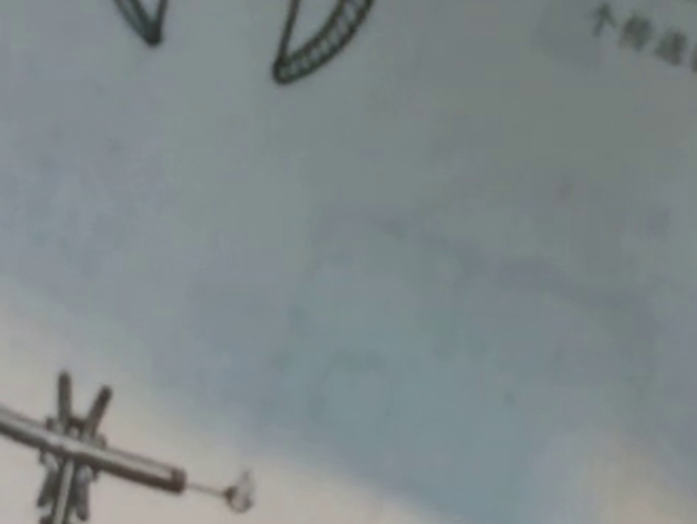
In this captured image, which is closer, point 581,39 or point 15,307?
point 581,39

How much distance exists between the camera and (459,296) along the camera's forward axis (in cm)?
12.5

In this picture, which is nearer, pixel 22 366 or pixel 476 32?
pixel 476 32

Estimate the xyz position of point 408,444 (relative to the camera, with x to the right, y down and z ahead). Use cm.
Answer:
(0.6, 1.9, 13.2)

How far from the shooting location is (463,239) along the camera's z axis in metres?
0.123

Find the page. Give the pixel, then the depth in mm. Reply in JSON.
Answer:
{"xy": [415, 233], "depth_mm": 124}

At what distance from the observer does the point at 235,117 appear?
12.5 cm

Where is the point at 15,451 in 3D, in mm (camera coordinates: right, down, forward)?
(-38, 22, 146)

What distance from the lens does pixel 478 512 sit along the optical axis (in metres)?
0.132

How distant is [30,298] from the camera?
139mm

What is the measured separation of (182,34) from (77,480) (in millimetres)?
53

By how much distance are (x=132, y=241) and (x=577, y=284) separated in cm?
4.6

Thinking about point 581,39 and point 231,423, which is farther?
point 231,423

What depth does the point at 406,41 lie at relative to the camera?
119 mm

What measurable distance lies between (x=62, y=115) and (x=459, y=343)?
4.6 cm

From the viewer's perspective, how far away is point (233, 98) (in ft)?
0.410

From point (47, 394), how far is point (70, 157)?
1.10 inches

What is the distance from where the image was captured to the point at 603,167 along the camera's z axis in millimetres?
117
